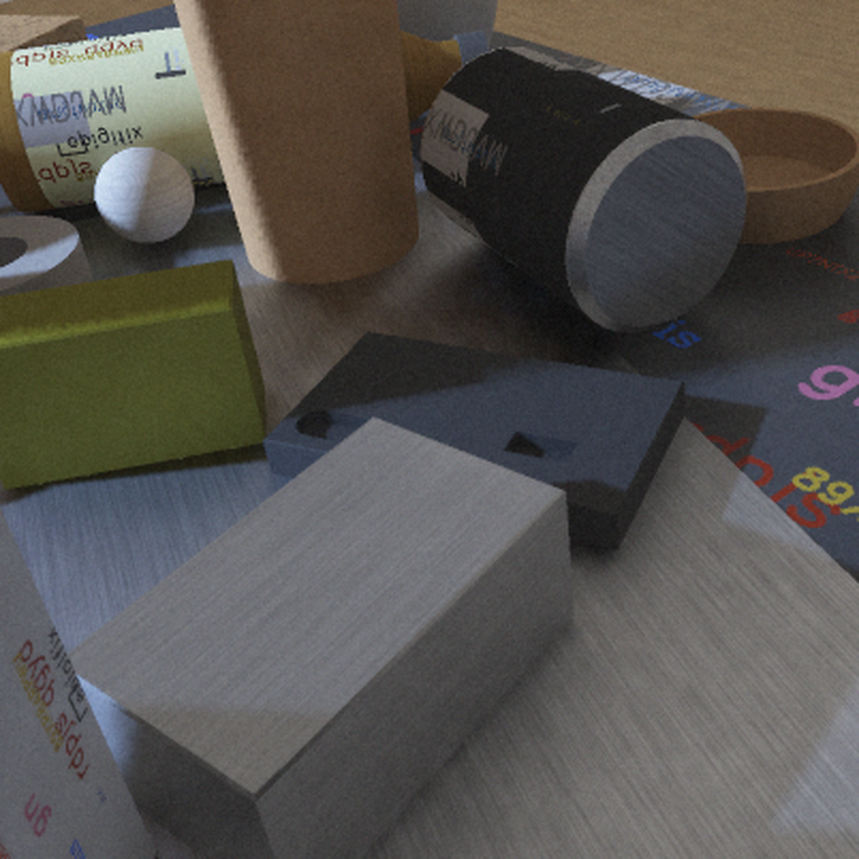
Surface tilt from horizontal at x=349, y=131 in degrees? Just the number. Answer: 88
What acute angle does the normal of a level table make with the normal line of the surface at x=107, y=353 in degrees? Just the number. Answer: 90
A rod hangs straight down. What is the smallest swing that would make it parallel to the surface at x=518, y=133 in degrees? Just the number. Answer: 47
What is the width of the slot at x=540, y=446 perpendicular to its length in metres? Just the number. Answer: 0.010
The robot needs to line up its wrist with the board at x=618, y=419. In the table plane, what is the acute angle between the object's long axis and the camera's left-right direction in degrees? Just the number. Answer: 27
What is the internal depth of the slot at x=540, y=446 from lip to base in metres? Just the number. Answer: 0.005
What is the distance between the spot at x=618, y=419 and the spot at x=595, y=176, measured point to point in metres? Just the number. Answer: 0.077
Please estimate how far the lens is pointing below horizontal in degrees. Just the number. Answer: 36
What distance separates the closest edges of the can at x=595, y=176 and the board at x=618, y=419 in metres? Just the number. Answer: 0.024
